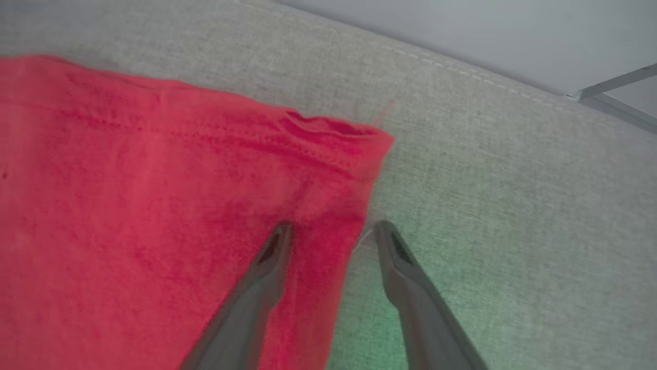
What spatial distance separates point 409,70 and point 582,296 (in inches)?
5.45

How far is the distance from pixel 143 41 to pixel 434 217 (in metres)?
0.16

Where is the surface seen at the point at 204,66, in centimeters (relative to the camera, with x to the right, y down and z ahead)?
(-5.9, -5.6, 12.1)

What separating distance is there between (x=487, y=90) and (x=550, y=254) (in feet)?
0.28

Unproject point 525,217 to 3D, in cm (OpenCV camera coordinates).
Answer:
(9.6, 1.6, 12.0)

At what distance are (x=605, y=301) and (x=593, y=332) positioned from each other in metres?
0.02

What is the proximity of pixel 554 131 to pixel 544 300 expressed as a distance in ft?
0.27

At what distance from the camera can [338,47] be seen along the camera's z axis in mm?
125

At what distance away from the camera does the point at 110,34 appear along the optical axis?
0.12 meters

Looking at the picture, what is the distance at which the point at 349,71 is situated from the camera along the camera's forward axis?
12.4cm

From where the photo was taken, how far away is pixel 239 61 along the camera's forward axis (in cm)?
12.3

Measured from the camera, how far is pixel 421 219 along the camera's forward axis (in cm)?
11.6

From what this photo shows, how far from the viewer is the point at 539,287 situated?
115 mm

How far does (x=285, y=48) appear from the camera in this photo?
12.4cm

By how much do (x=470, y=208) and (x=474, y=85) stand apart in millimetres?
64

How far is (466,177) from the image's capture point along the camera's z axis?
0.395 feet

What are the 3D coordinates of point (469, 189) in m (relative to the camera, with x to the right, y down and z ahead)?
(0.068, 0.003, 0.120)

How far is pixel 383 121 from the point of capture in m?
0.12
